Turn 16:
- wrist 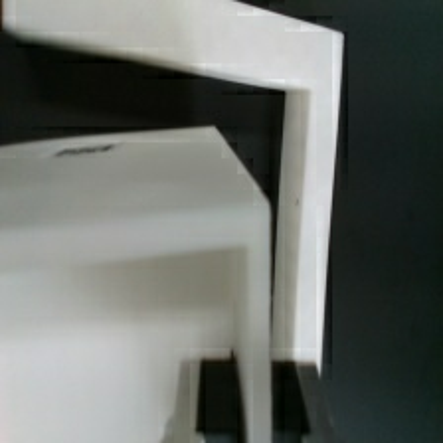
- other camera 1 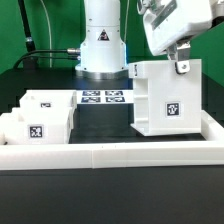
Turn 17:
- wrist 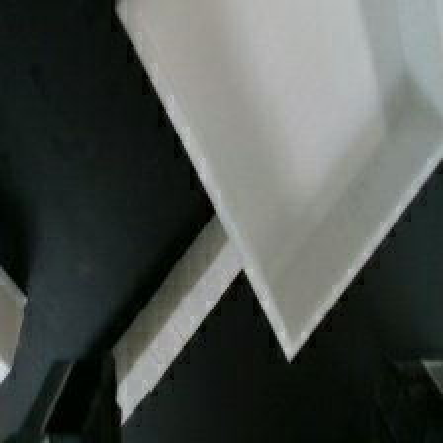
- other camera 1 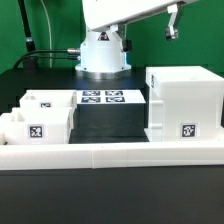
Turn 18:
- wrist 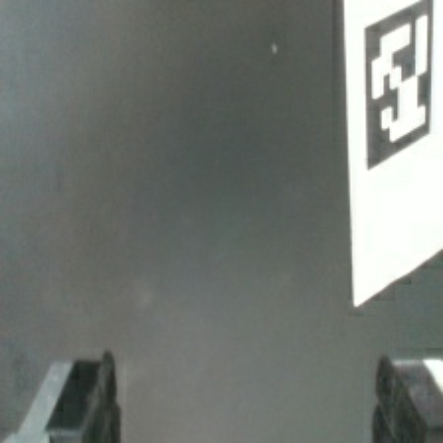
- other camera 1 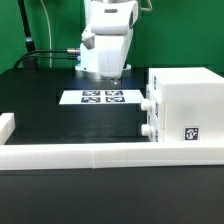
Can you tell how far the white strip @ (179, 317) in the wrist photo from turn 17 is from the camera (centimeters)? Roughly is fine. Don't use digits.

twenty-four centimetres

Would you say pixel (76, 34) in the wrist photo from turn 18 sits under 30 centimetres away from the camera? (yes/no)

yes

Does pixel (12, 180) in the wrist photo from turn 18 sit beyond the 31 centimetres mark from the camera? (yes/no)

no

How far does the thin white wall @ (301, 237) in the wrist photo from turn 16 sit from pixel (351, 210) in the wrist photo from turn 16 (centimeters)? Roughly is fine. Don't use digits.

six centimetres

